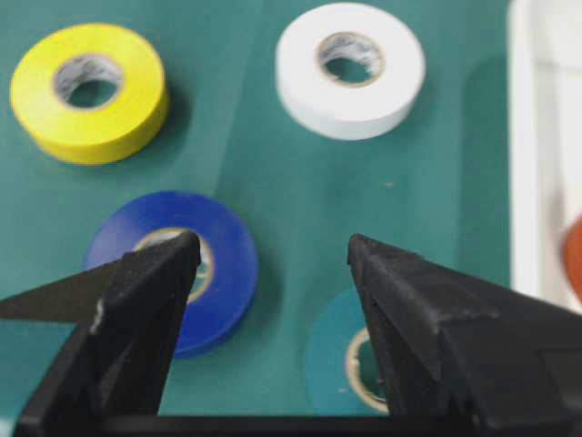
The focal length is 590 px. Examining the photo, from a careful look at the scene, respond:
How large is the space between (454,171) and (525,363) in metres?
0.236

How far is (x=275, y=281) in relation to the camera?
0.903 ft

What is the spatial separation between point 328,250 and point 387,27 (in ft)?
0.418

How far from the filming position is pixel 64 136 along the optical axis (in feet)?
0.918

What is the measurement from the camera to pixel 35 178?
0.954 ft

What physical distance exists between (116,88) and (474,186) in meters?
0.194

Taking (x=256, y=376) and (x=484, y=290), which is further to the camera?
(x=256, y=376)

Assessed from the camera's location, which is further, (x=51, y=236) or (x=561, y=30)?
(x=561, y=30)

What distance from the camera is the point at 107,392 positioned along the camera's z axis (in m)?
0.116

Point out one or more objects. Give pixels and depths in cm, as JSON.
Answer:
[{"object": "blue roll", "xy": [232, 265], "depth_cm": 25.9}, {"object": "teal roll", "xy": [329, 350], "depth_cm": 24.6}]

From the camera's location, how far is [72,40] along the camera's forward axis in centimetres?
30.3

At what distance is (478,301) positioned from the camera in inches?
3.82

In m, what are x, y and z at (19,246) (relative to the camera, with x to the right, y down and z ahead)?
(-0.125, 0.009, 0.276)

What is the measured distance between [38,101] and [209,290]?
0.129 m

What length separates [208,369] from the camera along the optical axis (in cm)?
25.8

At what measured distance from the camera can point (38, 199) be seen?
28.6cm

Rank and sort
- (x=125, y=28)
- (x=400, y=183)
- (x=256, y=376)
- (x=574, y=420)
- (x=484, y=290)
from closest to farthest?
(x=574, y=420)
(x=484, y=290)
(x=256, y=376)
(x=400, y=183)
(x=125, y=28)

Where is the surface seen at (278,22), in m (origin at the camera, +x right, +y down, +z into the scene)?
(-0.005, -0.117, 0.339)
